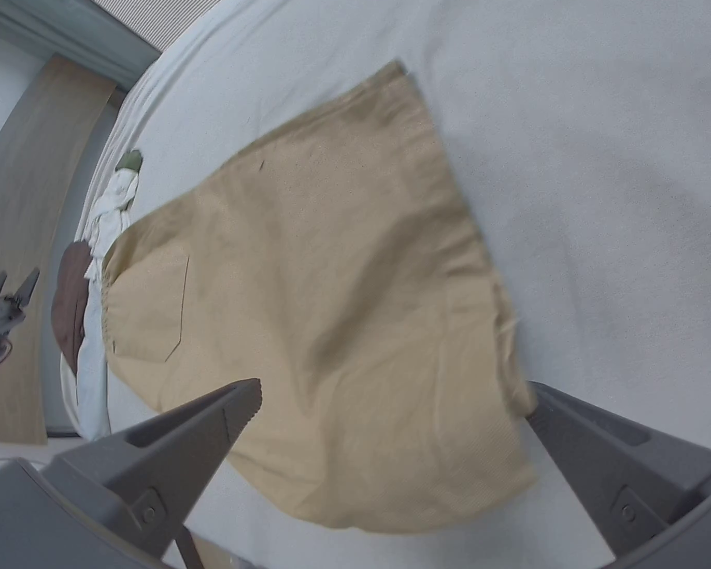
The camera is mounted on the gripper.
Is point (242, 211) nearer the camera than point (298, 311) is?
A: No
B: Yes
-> A
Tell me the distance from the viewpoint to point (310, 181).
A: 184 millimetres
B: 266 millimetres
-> A
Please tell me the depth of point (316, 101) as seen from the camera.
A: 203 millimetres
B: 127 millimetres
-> A
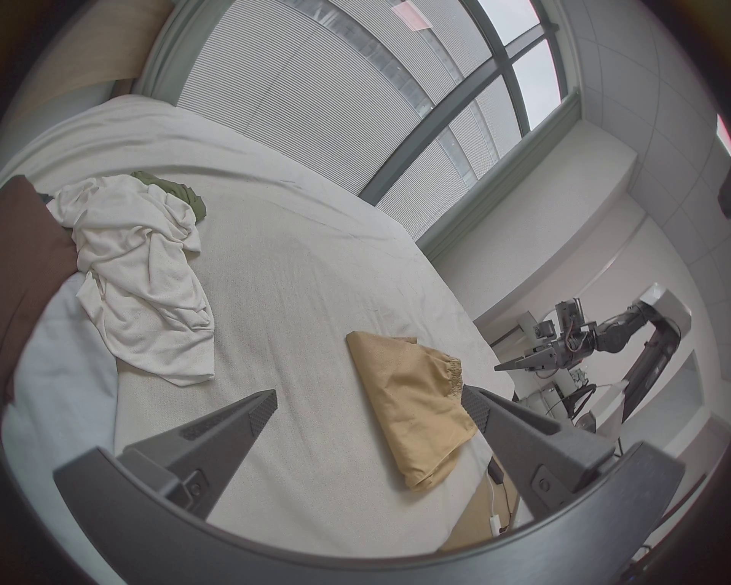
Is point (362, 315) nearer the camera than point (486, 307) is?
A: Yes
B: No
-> A
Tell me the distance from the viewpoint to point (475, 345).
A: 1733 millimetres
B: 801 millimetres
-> B
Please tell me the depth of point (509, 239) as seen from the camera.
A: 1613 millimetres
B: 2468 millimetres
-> A
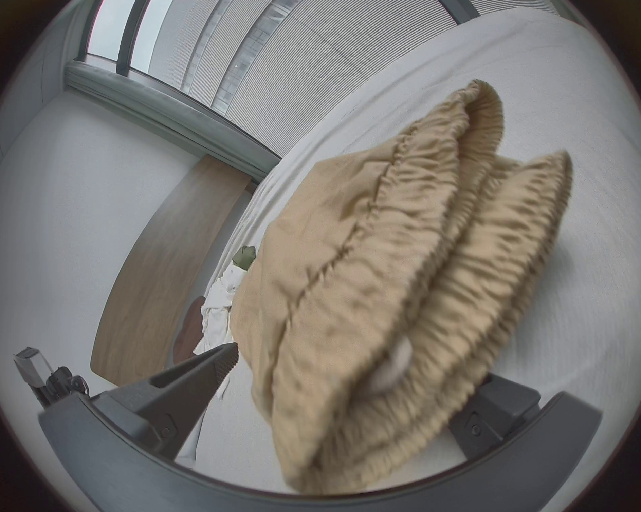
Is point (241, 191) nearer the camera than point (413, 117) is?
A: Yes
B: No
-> B
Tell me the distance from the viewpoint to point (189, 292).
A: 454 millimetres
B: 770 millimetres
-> B
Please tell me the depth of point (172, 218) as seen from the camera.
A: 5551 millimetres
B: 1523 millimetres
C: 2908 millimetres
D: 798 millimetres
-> D
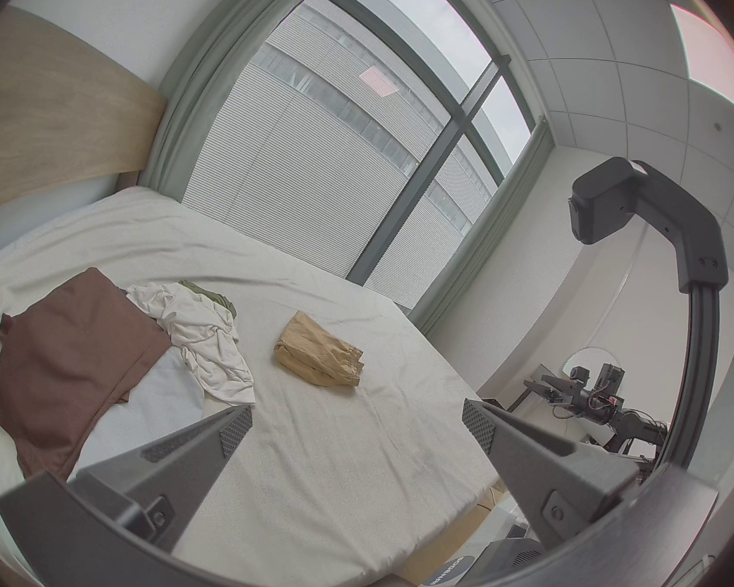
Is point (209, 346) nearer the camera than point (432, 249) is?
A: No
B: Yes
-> B
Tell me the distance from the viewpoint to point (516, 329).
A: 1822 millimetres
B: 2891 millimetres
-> A
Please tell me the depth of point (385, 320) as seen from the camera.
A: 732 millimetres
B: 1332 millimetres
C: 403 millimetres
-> B
